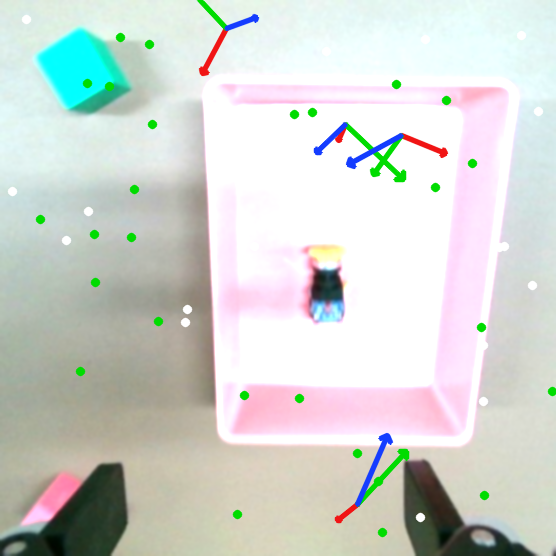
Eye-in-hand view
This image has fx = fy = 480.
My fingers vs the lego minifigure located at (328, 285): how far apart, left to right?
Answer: 0.046 metres right
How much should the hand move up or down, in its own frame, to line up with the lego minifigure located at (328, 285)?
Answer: 0.034 metres up
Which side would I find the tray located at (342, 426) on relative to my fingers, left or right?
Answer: right
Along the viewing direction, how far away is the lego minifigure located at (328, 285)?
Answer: about 0.483 metres
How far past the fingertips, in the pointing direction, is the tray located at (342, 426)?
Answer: about 0.301 metres
